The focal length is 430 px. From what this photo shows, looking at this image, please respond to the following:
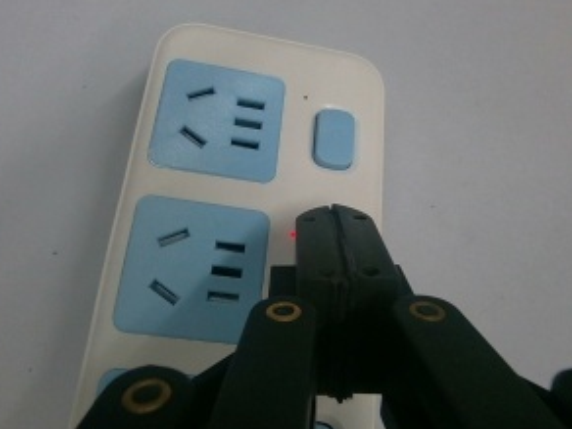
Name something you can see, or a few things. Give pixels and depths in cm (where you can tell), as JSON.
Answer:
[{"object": "power strip", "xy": [238, 216], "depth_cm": 11.2}, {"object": "small red light", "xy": [292, 236]}]

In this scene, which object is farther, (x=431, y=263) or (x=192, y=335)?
(x=431, y=263)

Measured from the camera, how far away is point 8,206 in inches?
5.22

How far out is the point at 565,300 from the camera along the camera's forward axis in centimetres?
15.3

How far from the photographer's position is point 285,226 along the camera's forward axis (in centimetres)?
11.4

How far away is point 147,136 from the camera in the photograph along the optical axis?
11.4 cm

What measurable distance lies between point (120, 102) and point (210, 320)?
88 millimetres

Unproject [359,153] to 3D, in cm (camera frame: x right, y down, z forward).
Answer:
(2.1, -1.8, 12.4)

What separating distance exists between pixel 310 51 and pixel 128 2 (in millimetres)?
78

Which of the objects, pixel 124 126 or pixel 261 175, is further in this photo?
pixel 124 126

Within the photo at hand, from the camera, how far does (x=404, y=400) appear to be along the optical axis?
0.218ft

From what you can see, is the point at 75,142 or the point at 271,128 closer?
the point at 271,128

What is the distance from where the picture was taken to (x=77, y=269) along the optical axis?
130 millimetres

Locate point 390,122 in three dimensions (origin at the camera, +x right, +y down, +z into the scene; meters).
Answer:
(0.040, -0.035, 0.163)

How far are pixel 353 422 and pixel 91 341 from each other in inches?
2.46

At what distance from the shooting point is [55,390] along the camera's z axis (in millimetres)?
120

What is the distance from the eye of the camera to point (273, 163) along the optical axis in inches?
4.65

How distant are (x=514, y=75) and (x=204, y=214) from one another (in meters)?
0.15
